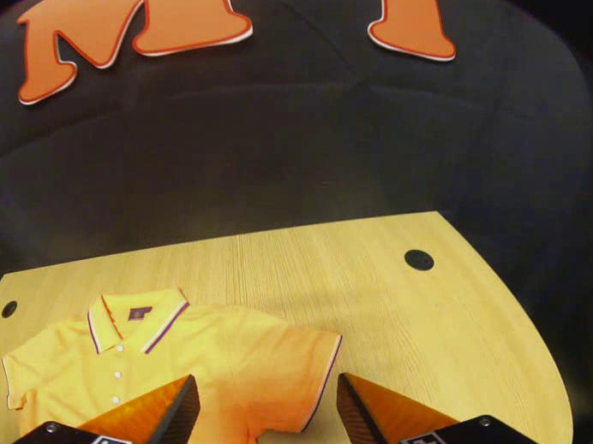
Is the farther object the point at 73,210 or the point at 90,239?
the point at 90,239

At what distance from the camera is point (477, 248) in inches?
24.76

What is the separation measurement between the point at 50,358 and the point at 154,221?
1.067ft

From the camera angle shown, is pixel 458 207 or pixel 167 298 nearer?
pixel 167 298

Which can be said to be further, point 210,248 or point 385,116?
point 210,248

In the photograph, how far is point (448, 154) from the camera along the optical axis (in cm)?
44.1

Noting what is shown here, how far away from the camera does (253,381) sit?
0.255 m

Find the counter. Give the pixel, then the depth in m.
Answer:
[466, 341], 0.288 m

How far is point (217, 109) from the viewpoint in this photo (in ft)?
1.082

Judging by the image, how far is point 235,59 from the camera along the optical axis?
0.930ft

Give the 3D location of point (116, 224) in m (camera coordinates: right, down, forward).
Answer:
(-0.320, -0.006, 0.420)

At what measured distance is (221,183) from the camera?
1.367ft

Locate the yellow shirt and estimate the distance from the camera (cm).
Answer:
[218, 375], 25.7 cm

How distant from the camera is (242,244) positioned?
486mm

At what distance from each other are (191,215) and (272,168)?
0.543 ft

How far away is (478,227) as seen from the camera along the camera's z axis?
59.5 centimetres

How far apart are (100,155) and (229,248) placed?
287 millimetres

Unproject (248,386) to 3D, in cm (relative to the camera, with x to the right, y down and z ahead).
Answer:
(-4.9, 20.4, 24.8)

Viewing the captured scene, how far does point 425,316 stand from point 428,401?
0.139 meters
